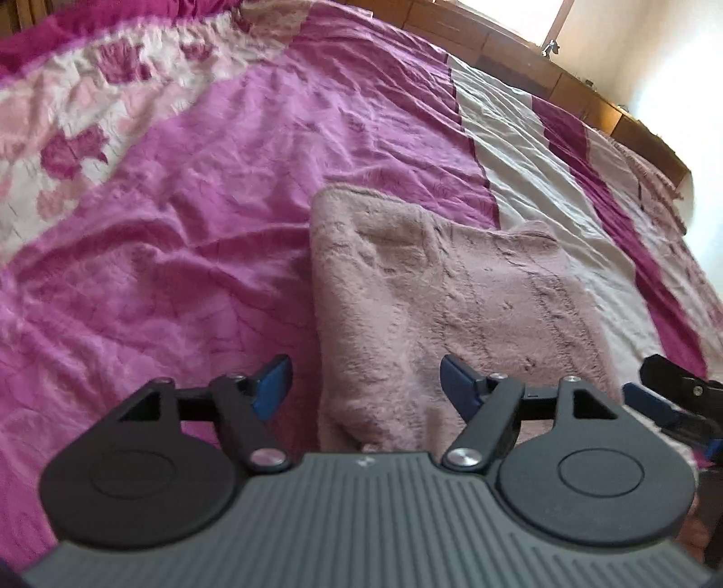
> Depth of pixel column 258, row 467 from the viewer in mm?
It's roughly 56 millimeters from the lens.
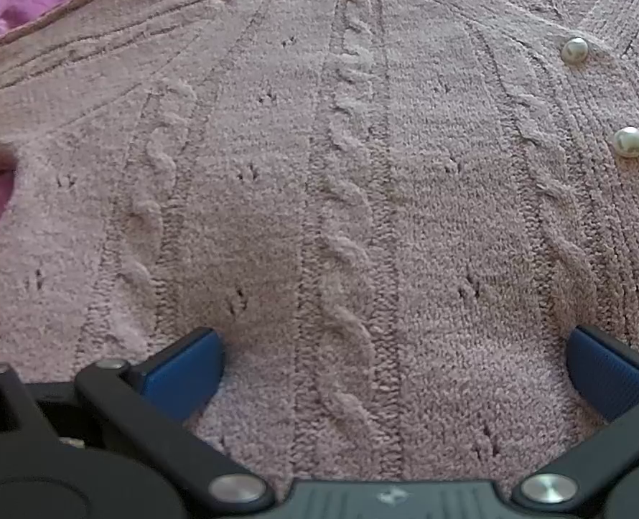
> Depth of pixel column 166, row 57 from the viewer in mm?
It's roughly 246 millimeters from the lens.
